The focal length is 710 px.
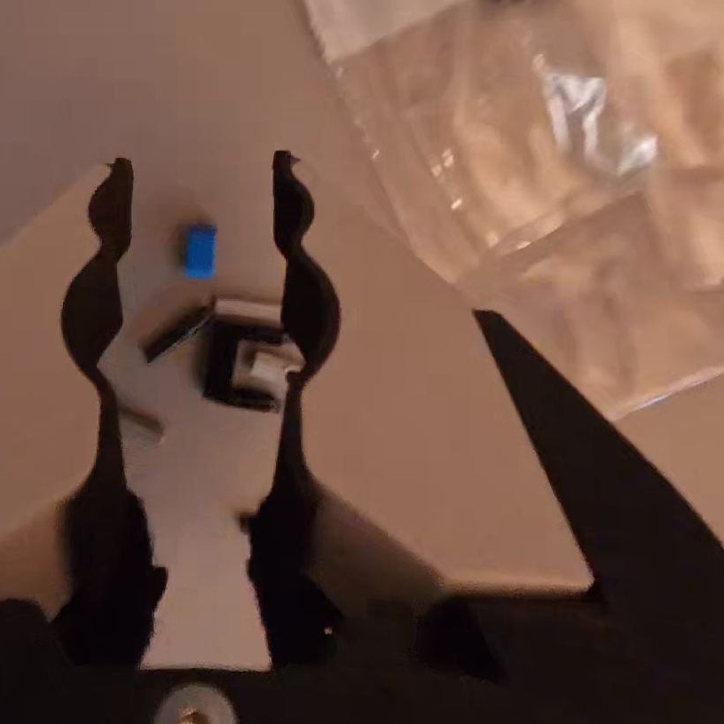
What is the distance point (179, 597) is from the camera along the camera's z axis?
0.231 m

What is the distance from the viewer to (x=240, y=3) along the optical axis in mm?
187

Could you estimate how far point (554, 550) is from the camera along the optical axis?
7.5cm

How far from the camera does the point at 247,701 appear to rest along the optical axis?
0.056 meters

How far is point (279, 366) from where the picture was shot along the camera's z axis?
0.216 m

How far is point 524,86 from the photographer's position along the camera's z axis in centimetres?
20.8

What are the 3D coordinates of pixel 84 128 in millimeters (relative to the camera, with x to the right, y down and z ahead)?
(-80, -68, 187)

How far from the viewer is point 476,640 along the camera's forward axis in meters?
0.069

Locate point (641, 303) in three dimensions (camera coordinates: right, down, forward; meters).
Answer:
(0.074, -0.019, 0.222)

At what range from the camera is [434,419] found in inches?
3.32

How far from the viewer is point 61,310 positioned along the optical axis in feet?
0.285
